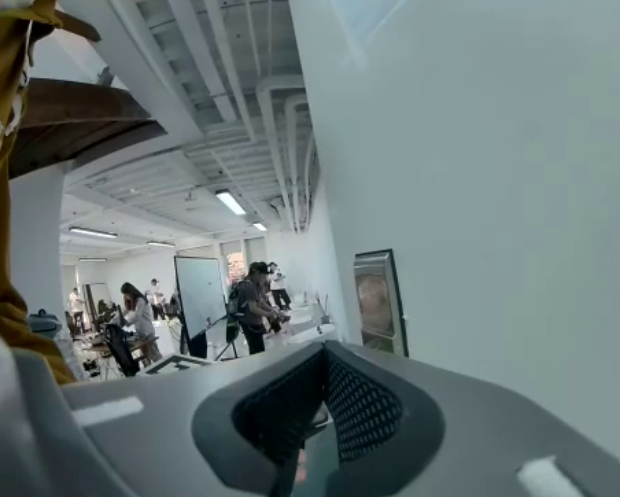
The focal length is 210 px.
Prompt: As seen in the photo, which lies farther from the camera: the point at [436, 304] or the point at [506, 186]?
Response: The point at [436, 304].

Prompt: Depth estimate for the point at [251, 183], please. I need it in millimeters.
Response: 2821 millimetres.

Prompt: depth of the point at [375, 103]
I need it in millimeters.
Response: 214 millimetres.

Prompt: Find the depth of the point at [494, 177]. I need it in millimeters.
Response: 118 millimetres.

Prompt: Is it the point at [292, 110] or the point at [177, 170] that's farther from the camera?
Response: The point at [177, 170].

